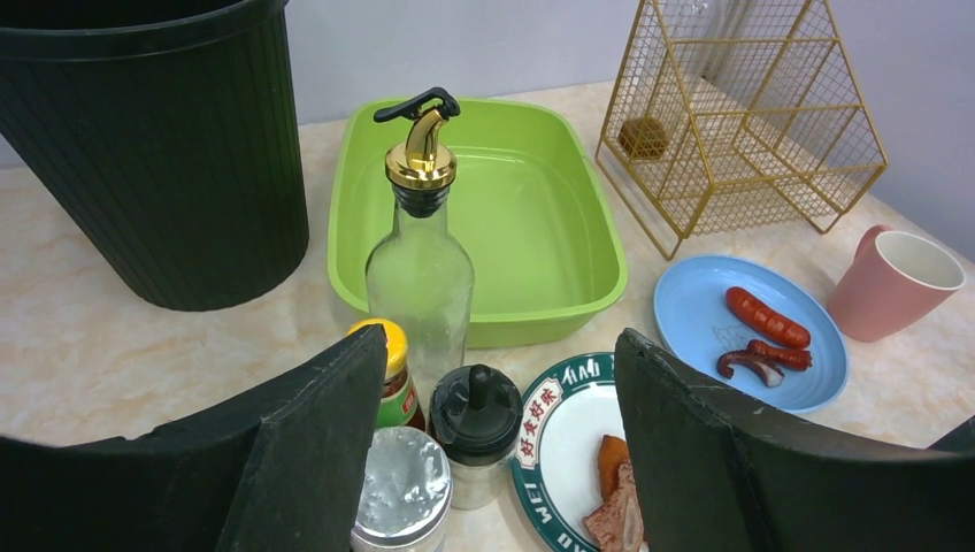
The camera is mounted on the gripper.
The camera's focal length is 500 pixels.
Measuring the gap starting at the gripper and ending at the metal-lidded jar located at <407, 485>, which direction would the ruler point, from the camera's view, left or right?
left
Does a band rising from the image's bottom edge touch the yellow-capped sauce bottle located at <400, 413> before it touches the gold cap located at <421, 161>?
yes
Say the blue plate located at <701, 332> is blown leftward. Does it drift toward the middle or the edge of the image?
the middle
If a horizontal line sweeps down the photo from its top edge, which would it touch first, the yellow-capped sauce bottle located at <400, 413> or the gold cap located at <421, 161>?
the gold cap
